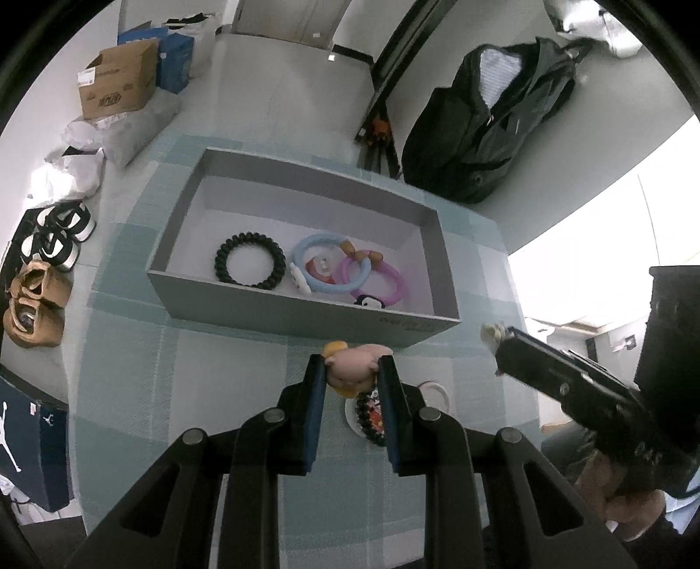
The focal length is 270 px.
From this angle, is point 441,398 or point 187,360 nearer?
point 187,360

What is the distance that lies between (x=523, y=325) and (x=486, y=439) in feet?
0.919

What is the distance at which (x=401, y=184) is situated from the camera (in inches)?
11.68

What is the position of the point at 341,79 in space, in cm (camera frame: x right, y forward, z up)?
(-4.8, 126.7, 136.1)

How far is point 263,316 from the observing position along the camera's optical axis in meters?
0.143

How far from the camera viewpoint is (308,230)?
214mm

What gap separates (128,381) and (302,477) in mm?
126

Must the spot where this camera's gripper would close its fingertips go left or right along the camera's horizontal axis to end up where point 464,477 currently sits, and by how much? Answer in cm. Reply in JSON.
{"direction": "right", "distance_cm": 2.9}

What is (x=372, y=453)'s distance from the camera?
16.5 cm

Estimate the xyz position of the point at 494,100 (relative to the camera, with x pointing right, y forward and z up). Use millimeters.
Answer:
(255, 327, 348)

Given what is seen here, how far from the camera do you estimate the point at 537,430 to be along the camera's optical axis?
9.20 inches

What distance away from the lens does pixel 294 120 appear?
91.8cm

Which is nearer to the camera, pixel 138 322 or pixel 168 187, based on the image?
pixel 138 322

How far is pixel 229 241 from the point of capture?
0.177 meters

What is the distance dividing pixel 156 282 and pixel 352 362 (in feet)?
0.328

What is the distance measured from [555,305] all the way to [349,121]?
3.715 ft

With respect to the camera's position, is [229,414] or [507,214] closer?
[229,414]

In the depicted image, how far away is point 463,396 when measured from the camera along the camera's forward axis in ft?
0.698

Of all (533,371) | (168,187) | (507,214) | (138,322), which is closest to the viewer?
(533,371)

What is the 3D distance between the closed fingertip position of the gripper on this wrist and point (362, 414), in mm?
50

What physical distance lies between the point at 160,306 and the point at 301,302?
104 millimetres

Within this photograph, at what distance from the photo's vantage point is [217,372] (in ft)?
0.488

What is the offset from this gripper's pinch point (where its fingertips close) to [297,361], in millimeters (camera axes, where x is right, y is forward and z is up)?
(-34, 42, -6)

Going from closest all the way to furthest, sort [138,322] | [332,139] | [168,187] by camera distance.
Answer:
[138,322]
[168,187]
[332,139]

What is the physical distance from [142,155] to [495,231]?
997 mm

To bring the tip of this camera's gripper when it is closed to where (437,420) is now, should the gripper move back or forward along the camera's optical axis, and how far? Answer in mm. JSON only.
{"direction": "back", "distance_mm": 56}

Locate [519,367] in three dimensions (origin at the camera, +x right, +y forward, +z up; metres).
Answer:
(0.079, 0.105, -0.032)
